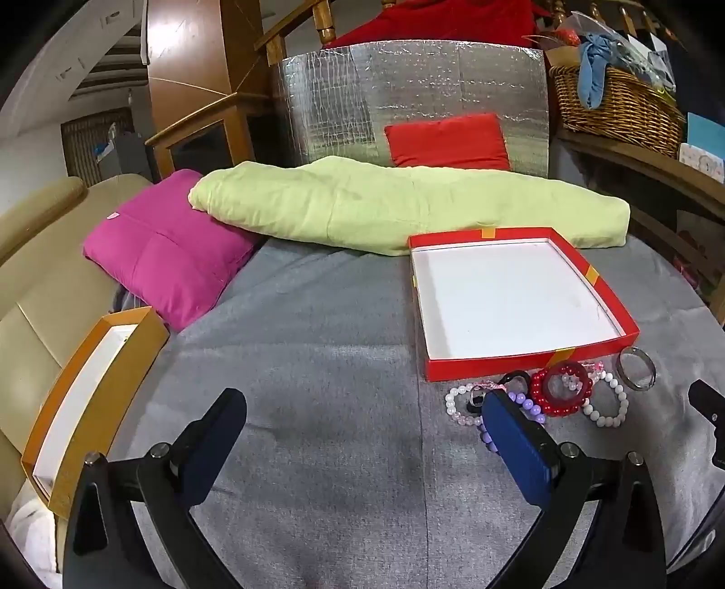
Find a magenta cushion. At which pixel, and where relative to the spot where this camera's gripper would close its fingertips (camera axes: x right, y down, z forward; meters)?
(162, 257), offset (-0.348, -0.128, 0.258)

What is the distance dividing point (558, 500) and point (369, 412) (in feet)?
0.659

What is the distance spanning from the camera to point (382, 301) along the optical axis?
363 mm

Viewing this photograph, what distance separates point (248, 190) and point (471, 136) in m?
0.751

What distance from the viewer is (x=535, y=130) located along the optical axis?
70.3 centimetres

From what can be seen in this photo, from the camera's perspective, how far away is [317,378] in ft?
0.901

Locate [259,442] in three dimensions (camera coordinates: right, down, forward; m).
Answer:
(-0.092, 0.118, 0.218)

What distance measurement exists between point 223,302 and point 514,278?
17.62 inches

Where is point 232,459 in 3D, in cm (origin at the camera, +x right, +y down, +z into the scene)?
(-11.6, 13.3, 20.4)

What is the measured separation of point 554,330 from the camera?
0.259m

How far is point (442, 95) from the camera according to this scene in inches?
28.32

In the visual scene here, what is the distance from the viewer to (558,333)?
0.254 m

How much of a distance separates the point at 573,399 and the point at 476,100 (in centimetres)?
99.4

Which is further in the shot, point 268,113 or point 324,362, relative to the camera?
point 268,113

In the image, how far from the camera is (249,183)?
1.396 ft

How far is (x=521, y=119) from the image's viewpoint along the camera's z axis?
2.291 feet

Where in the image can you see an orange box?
(154, 334)

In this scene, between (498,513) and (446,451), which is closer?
(498,513)
